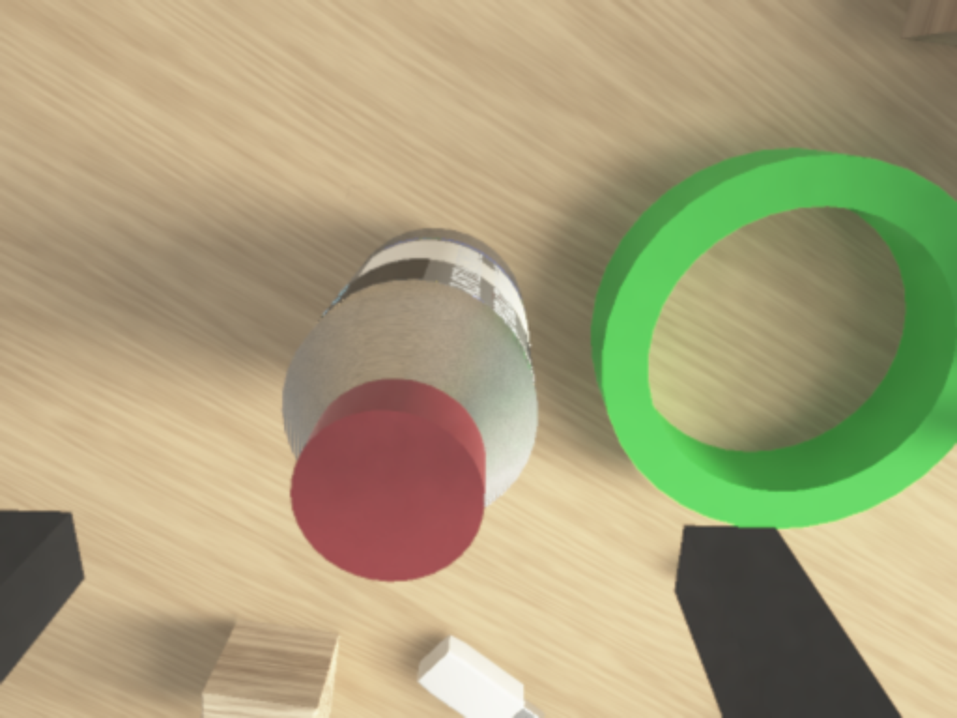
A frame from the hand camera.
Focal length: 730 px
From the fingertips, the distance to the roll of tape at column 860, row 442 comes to 6.5 inches.
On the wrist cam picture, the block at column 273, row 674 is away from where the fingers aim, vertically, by 4.5 inches down.
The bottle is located 1.0 inches from the end effector's fingertips.
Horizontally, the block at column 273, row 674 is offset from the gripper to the left.
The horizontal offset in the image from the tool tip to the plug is 0.4 inches right.
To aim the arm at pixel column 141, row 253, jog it 3.2 inches left and 0.4 inches up.
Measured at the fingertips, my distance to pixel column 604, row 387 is 4.3 inches.
